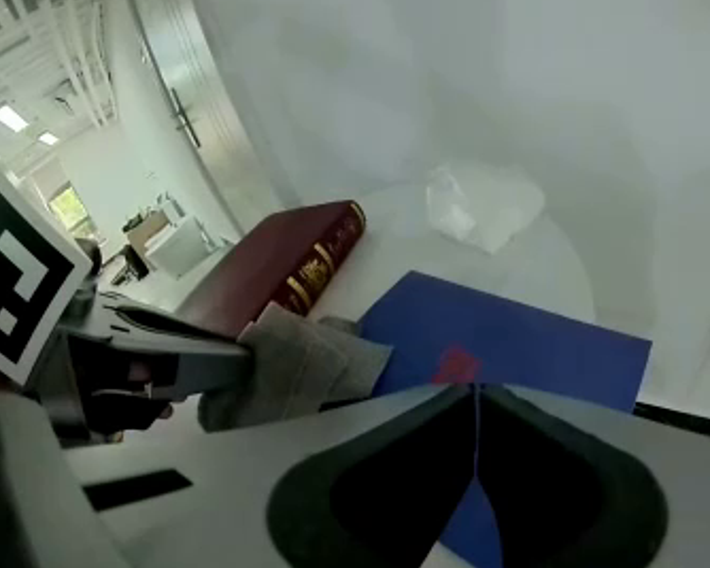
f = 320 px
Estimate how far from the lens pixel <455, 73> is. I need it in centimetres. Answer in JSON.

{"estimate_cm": 36.3}

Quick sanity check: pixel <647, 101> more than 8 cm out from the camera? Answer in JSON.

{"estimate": true}

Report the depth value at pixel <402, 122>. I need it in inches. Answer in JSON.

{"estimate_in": 19.8}

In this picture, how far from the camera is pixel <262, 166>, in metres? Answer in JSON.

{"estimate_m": 1.157}

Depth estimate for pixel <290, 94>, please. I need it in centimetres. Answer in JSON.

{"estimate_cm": 72.5}

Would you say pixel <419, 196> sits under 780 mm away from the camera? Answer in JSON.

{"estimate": true}

